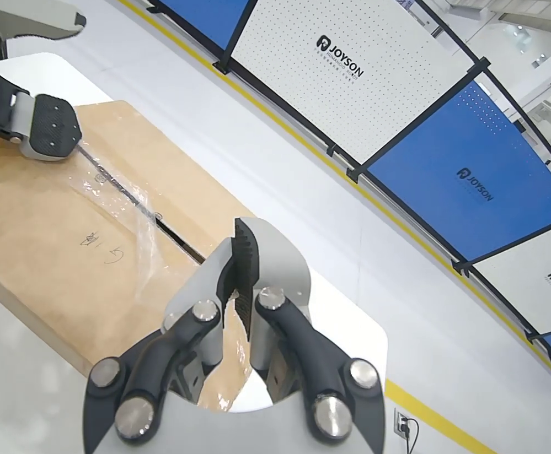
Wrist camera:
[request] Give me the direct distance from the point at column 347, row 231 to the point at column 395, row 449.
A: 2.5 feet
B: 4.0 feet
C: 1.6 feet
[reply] B
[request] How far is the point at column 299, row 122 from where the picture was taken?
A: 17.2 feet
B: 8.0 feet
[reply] B
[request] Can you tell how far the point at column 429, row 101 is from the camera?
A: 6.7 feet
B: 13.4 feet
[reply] A
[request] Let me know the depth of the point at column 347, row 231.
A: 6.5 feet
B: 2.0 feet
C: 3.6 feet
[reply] A
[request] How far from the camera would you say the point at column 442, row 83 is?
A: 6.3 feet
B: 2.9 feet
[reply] A
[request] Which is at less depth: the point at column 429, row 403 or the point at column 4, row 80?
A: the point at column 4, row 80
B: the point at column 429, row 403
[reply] A
